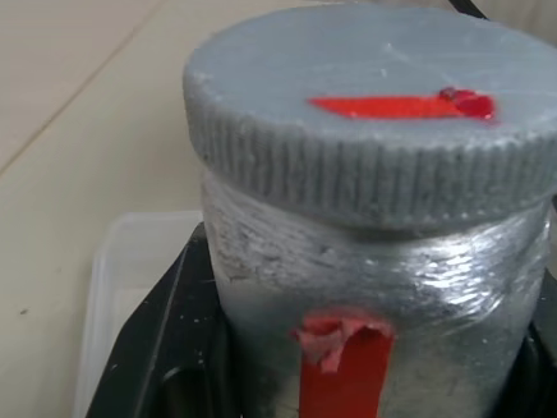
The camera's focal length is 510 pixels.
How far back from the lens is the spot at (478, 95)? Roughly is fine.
Roughly 0.06 meters
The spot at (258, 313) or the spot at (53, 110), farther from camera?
The spot at (53, 110)
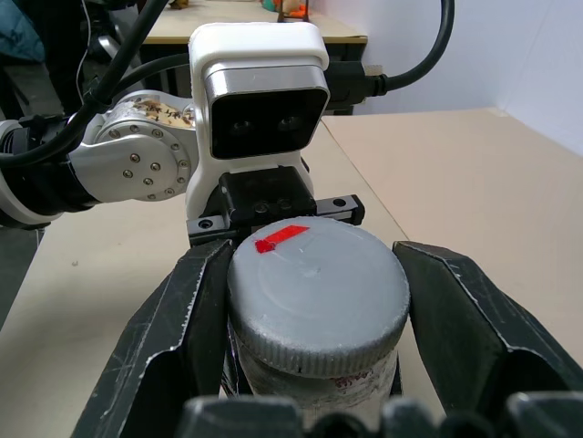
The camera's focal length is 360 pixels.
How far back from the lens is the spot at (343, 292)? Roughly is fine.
Roughly 0.09 meters
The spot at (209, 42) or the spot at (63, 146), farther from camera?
The spot at (63, 146)
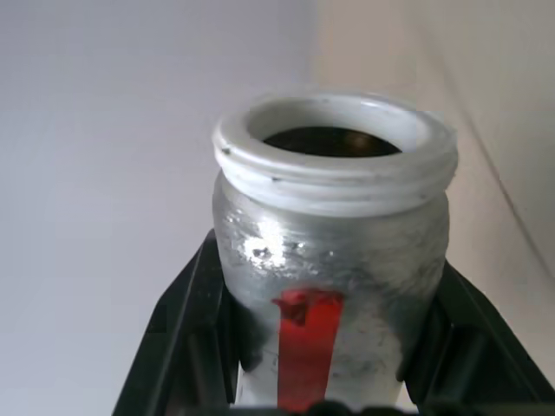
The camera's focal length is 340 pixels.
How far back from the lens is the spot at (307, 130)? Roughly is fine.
Roughly 0.07 meters
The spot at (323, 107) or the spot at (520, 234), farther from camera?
The spot at (520, 234)
